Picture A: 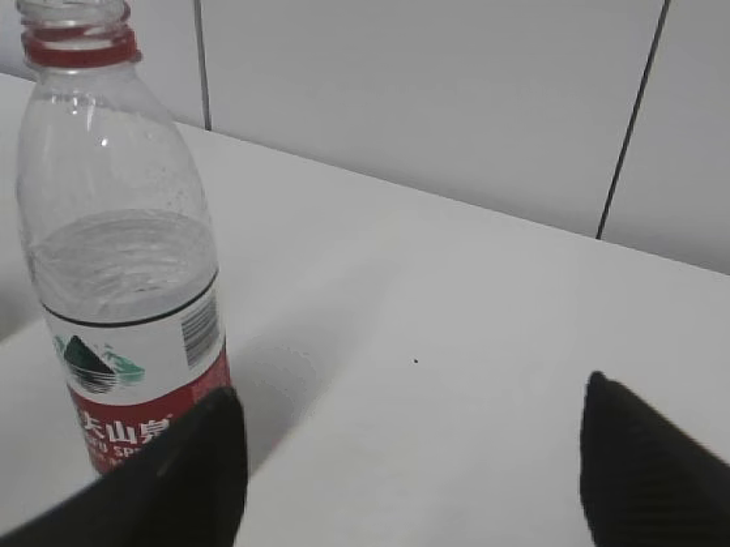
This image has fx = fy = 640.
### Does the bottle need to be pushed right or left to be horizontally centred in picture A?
Right.

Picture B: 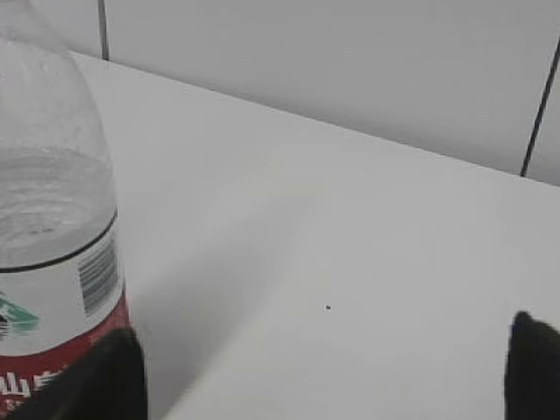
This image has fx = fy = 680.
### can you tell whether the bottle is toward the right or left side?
Left.

